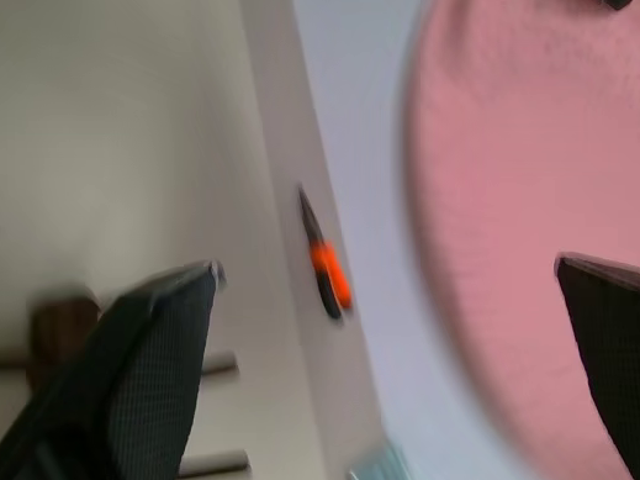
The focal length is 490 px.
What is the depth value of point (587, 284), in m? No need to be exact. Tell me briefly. From the lens, point (587, 284) is about 0.09m away.
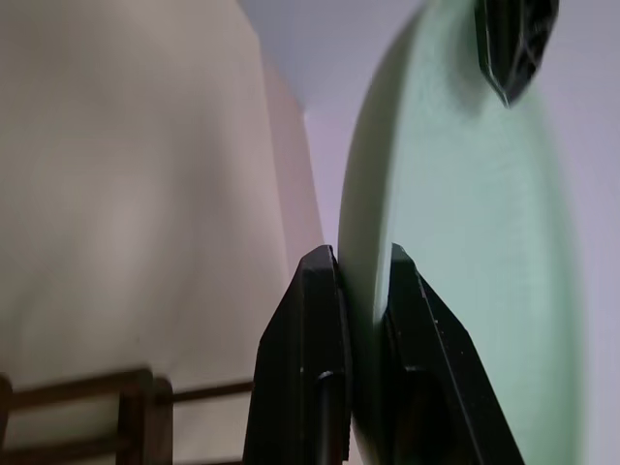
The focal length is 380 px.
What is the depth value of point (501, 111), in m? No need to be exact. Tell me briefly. From the lens, point (501, 111) is about 0.16m away.
